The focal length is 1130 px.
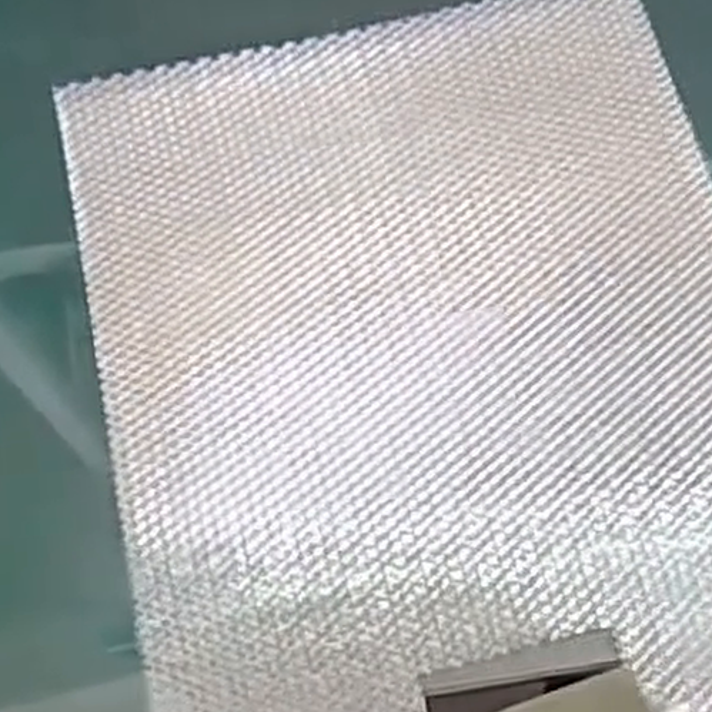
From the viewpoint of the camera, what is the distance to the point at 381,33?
1.715ft

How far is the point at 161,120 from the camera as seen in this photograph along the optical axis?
51.3cm

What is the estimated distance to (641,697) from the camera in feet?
1.375

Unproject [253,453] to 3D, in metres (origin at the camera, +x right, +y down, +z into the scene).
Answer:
(-0.041, 0.039, 0.457)

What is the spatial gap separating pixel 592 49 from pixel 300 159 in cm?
14.3

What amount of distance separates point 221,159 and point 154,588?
194mm

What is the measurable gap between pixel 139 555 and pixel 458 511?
0.410ft

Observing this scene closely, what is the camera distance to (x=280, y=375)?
1.543 ft

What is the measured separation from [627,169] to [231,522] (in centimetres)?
23.0

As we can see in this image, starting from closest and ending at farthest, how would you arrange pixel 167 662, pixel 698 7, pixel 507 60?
pixel 167 662, pixel 507 60, pixel 698 7

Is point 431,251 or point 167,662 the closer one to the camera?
point 167,662

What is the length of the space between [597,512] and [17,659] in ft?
2.633

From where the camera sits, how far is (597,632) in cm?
43.0

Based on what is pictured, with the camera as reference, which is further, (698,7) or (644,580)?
(698,7)

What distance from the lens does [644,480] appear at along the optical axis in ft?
1.472

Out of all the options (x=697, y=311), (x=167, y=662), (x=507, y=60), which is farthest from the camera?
(x=507, y=60)

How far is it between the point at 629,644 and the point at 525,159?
0.704 ft

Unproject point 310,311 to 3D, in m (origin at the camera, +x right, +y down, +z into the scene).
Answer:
(-0.019, -0.019, 0.484)

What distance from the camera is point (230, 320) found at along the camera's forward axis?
484 millimetres

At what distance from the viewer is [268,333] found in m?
0.480

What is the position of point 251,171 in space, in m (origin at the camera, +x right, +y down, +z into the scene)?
(-0.047, -0.083, 0.509)

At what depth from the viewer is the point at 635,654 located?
1.395ft
